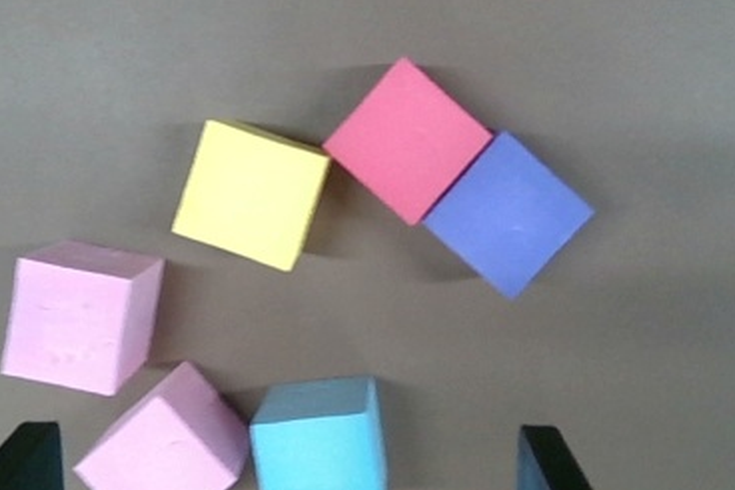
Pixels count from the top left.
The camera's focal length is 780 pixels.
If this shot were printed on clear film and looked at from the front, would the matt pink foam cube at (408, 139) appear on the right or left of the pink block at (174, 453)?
right

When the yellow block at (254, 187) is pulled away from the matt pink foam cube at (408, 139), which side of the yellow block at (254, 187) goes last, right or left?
right

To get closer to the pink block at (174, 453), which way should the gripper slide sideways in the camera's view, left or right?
left

